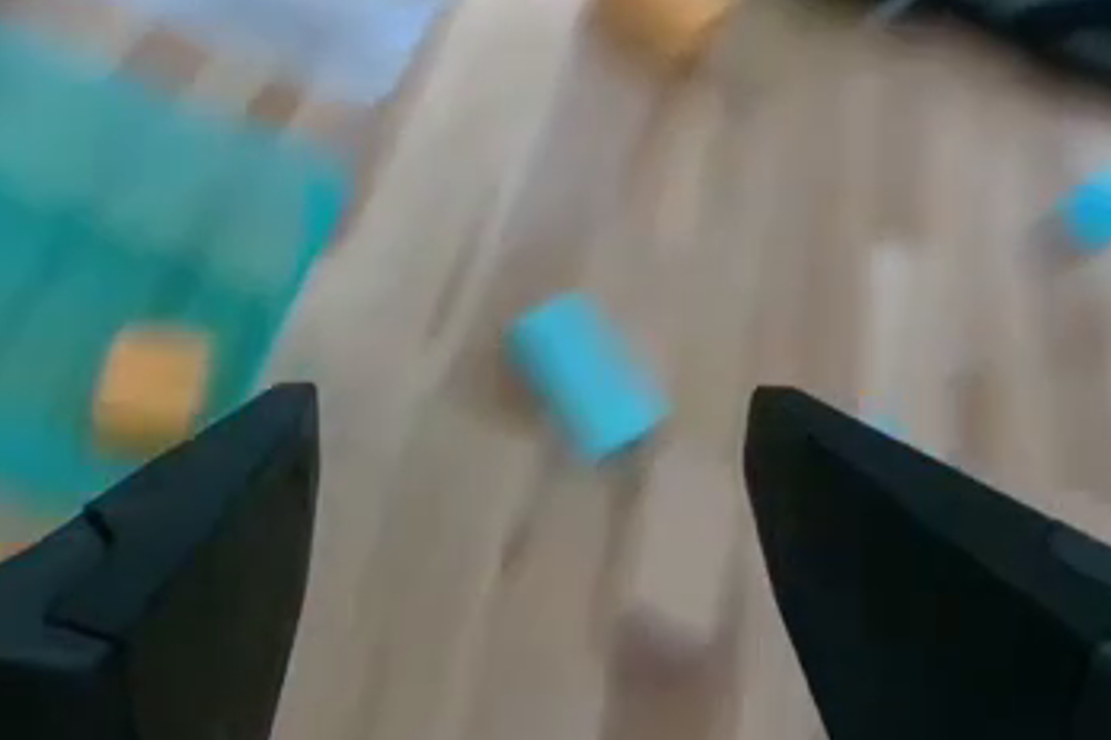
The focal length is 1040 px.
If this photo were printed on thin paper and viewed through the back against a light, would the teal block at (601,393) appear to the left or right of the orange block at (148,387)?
left
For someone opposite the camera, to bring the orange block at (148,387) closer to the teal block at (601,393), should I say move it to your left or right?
left
